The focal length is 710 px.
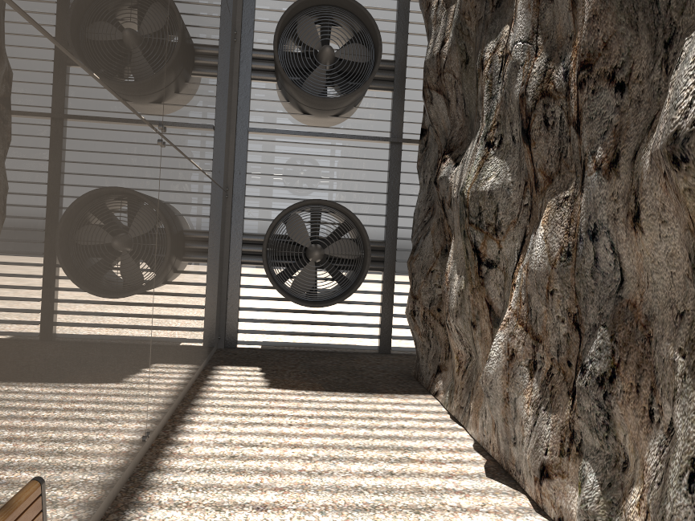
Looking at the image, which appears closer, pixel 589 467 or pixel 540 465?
pixel 589 467

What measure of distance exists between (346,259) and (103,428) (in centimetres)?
795

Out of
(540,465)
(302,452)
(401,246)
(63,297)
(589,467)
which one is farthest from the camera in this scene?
(401,246)

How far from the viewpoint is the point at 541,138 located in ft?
17.4

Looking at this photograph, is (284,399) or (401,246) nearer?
(284,399)

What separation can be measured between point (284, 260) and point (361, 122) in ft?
8.73

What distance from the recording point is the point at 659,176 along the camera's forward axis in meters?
3.43

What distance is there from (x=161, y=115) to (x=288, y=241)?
6.37m

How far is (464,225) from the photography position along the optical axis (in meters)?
6.62

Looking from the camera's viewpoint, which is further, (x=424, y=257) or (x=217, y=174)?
(x=217, y=174)

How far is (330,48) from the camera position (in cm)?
1058

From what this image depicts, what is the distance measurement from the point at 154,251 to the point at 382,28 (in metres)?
7.81

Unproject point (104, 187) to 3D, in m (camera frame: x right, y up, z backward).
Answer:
(-1.33, 0.40, -3.93)

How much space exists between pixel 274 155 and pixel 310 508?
798 cm

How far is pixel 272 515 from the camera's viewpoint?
15.0ft

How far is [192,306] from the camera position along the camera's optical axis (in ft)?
26.2

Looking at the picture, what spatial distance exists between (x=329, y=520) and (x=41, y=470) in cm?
199

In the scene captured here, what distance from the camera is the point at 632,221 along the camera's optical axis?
149 inches

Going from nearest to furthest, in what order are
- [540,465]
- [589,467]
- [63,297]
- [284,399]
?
[63,297] < [589,467] < [540,465] < [284,399]

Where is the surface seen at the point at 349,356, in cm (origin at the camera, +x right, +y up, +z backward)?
(3, -154, -1152)

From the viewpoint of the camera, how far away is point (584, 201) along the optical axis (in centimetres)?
443

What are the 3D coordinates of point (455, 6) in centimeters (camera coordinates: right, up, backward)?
(130, 307, -853)

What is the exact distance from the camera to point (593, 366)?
4197mm
